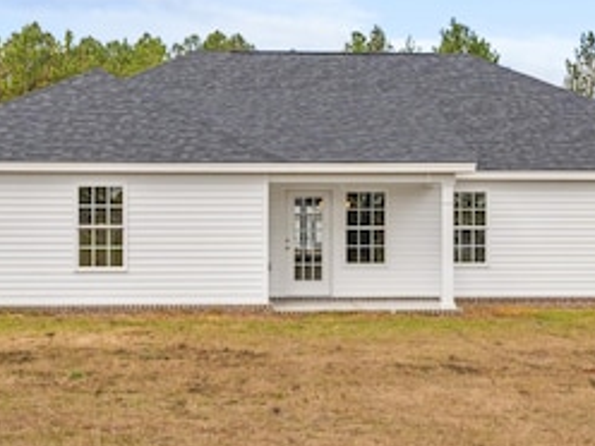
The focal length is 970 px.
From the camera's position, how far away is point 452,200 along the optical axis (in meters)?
18.5

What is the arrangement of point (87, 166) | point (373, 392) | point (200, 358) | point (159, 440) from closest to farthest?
point (159, 440) < point (373, 392) < point (200, 358) < point (87, 166)

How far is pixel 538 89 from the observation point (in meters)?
23.0

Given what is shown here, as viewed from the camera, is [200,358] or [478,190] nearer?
[200,358]

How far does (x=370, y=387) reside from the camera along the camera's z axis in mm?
10404

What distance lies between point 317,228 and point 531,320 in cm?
473

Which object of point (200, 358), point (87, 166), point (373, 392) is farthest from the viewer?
point (87, 166)

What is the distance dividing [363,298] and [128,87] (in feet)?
23.0

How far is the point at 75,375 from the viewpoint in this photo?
11.1m

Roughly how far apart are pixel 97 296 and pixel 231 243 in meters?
2.69

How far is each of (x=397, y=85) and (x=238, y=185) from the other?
6.19m

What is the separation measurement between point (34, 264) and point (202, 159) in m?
3.71

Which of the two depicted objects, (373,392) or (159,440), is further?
(373,392)

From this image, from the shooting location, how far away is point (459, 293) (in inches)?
776

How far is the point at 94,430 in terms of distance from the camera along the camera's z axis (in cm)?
819

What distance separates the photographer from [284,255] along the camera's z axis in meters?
19.6

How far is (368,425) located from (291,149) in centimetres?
1087

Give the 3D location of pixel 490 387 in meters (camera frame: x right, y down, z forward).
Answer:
(2.10, 1.78, 10.43)

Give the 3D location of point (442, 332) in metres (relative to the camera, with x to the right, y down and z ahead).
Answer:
(2.34, 1.75, 15.45)

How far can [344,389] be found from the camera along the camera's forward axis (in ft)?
33.6

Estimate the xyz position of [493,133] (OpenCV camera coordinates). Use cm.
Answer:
(424, -195, 2083)

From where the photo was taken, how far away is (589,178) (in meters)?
19.4
